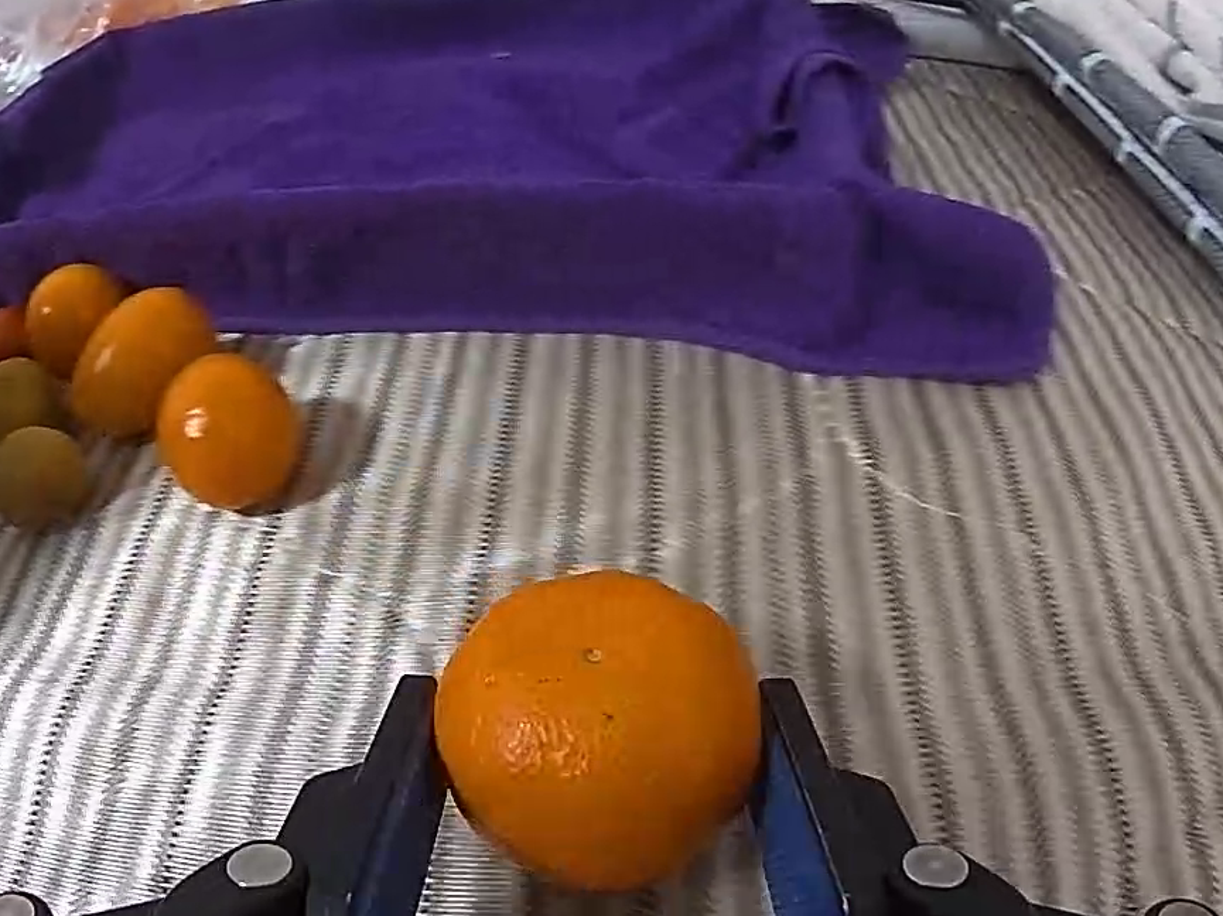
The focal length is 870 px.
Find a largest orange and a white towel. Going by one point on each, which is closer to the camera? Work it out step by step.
Largest orange: pixel (598, 706), depth ≈ 9.9 cm
White towel: pixel (1219, 4), depth ≈ 21.7 cm
Compare the depths: 9.9 < 21.7
Closer: largest orange
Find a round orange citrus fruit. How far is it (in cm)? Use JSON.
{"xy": [229, 431], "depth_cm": 16.6}
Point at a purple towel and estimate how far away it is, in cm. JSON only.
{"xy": [662, 157], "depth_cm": 26.0}
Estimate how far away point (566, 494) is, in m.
0.179
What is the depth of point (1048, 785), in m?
0.127
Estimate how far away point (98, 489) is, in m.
0.186
